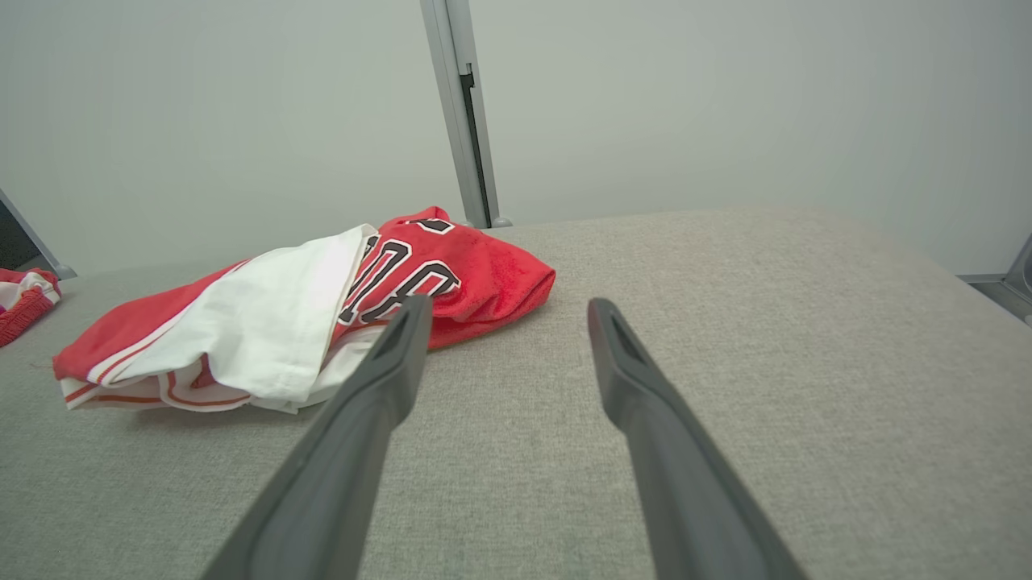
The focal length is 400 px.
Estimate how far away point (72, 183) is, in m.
0.751
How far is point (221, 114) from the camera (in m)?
0.659
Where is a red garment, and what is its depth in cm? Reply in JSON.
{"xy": [431, 256], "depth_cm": 23.9}
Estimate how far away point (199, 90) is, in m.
0.640
